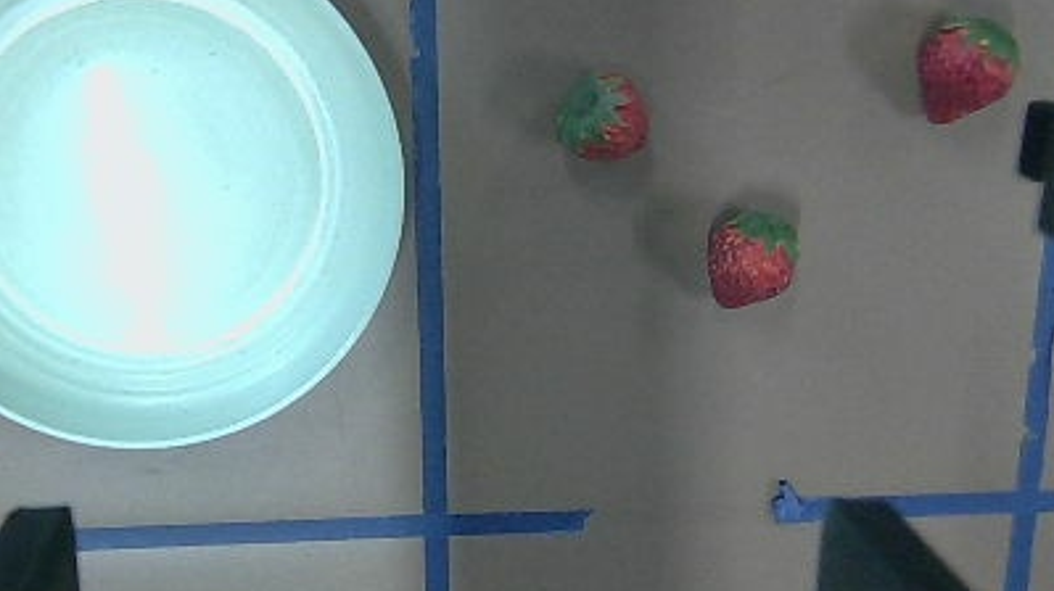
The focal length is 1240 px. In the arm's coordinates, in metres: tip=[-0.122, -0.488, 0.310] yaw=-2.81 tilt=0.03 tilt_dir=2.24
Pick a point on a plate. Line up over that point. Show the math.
Plate: at (128, 178)
Where the gripper would land: (397, 158)
Error right in the picture: about -0.100 m
Error up in the picture: about -0.009 m
Picture right, in the arm's axes = (cos(yaw), sin(yaw)) = (cos(-2.81), sin(-2.81)) = (-0.946, -0.326)
Picture up, in the arm's axes = (-sin(yaw), cos(yaw)) = (0.326, -0.946)
Move = error right * picture right + error up * picture up = -0.100 * (-0.946, -0.326) + (-0.009) * (0.326, -0.946) = (0.092, 0.041) m
New position = tip + move = (-0.122, -0.488) + (0.092, 0.041) = (-0.030, -0.447) m
Distance to move = sqrt(0.092^2 + 0.041^2) = 0.101 m
Lined up before the move (within 0.02 m)? 0.101 >= 0.02, so no
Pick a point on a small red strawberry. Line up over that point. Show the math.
Small red strawberry: at (965, 62)
Where the gripper would land: (397, 158)
Error right in the picture: about 0.196 m
Error up in the picture: about 0.031 m
Picture right, in the arm's axes = (cos(yaw), sin(yaw)) = (cos(-2.81), sin(-2.81)) = (-0.946, -0.326)
Picture up, in the arm's axes = (-sin(yaw), cos(yaw)) = (0.326, -0.946)
Move = error right * picture right + error up * picture up = 0.196 * (-0.946, -0.326) + 0.031 * (0.326, -0.946) = (-0.175, -0.093) m
New position = tip + move = (-0.122, -0.488) + (-0.175, -0.093) = (-0.297, -0.581) m
Distance to move = sqrt((-0.175)^2 + (-0.093)^2) = 0.198 m
Lined up before the move (within 0.02 m)? 0.198 >= 0.02, so no
